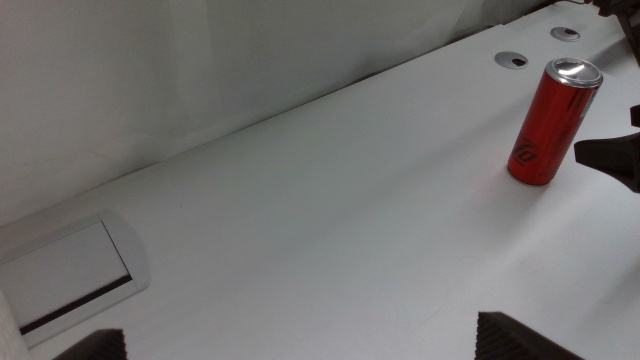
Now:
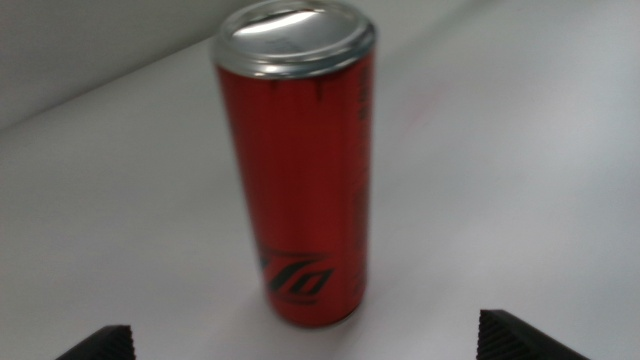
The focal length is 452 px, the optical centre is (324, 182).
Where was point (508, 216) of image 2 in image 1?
[532, 244]
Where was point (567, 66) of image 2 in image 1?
hidden
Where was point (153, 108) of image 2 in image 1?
[331, 130]
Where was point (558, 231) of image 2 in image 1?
[556, 258]
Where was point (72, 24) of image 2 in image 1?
[290, 67]
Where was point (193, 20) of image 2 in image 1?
[353, 66]
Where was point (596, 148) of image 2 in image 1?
[592, 217]
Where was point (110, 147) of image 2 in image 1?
[307, 151]
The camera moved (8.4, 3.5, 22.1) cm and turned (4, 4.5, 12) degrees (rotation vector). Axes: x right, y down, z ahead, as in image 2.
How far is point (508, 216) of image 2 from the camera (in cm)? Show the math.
In image 1: (532, 244)
Lens distortion: small
Without the rotation = (532, 244) rotated by (-4, -4.5, -12) degrees = (503, 234)
Shift in y = 234 - 216 = 18 px
Pixels from centre = 234 - 182 = 52 px
Depth = (focal length × move down - pixels from centre × move ahead) / shift = (452 × 3.5 - 52 × 22.1) / 18 = (1582 - 1149.2) / 18 = 432.8 / 18 = 24.0 cm
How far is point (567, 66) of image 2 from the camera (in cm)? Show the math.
In image 1: hidden, so can't triangulate
Depth ≈ 33.1 cm
